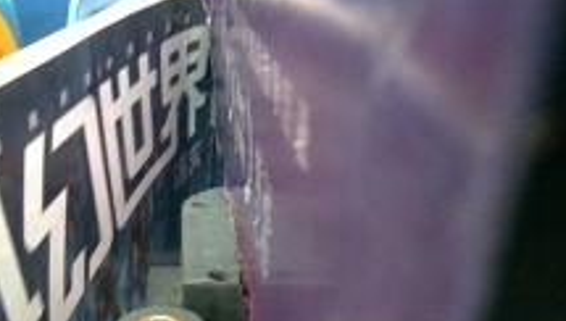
Looking at the spot at (122, 93) and the spot at (11, 151), the one further back is the spot at (122, 93).
Looking at the spot at (114, 288) and the spot at (22, 253), the one further back is the spot at (114, 288).
Looking at the spot at (67, 248) and the spot at (11, 106), the one further back is the spot at (67, 248).
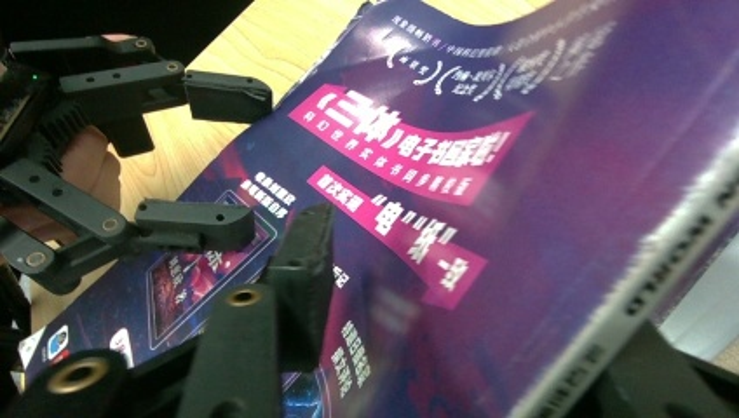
Looking at the spot at (269, 239) and the spot at (307, 288), the one further back is the spot at (269, 239).
Looking at the spot at (133, 145) and the spot at (291, 309), the one further back is the spot at (133, 145).
Looking at the spot at (68, 89) and the spot at (126, 136), the one further back is the spot at (126, 136).
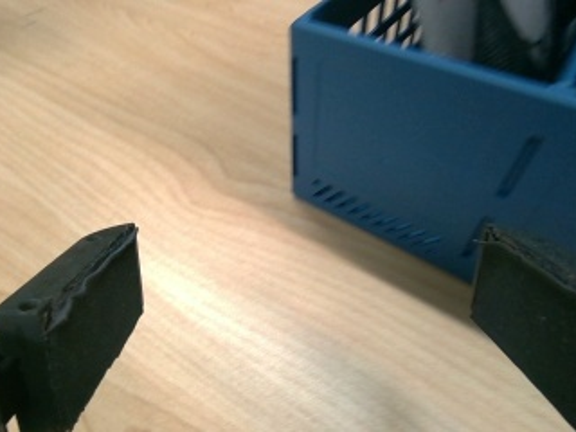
Looking at the spot at (206, 328) and the spot at (36, 150), the one further back is the spot at (36, 150).
Looking at the spot at (153, 240) and the spot at (155, 377), the one further back is the spot at (153, 240).
Looking at the spot at (112, 337) and the spot at (458, 247), the one further back is the spot at (458, 247).
